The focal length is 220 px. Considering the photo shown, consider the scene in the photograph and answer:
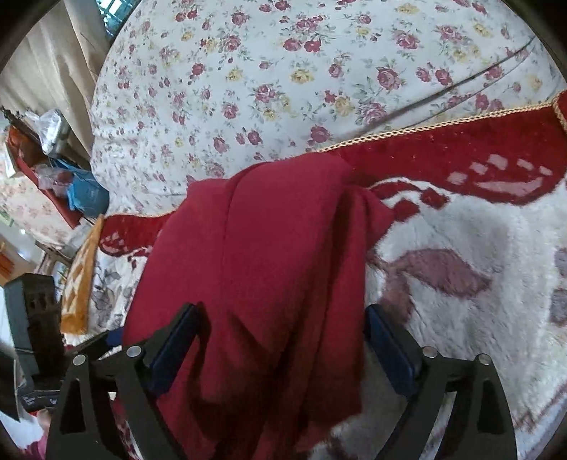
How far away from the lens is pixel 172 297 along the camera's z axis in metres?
0.13

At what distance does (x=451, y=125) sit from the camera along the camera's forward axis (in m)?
0.17

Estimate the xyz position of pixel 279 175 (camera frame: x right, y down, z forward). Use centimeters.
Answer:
(-0.2, -3.4, 13.5)

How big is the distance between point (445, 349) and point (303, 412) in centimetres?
7.7

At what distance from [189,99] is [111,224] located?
458mm

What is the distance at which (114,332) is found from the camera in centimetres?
16.6

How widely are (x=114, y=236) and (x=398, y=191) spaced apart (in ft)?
2.17

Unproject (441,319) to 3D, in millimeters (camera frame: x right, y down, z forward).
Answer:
(81, 45, 85)

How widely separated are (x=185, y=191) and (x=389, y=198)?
39.4 cm

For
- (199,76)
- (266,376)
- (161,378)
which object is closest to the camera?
(161,378)

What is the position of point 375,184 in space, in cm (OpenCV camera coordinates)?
(8.4, -4.2, 18.5)

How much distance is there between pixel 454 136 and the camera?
0.17 metres

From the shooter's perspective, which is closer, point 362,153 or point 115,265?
point 362,153

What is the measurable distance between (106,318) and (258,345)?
0.56 metres

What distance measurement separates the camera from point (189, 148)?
0.36m

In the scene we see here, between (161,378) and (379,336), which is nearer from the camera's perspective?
(161,378)

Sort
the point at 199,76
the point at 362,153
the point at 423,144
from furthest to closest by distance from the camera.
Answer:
the point at 199,76, the point at 362,153, the point at 423,144

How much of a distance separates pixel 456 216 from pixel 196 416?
0.653 feet

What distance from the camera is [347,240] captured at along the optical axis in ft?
0.39

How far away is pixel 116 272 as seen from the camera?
0.46 metres

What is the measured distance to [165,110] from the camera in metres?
0.35

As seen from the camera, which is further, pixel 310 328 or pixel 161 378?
pixel 310 328

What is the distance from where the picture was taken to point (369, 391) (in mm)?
80
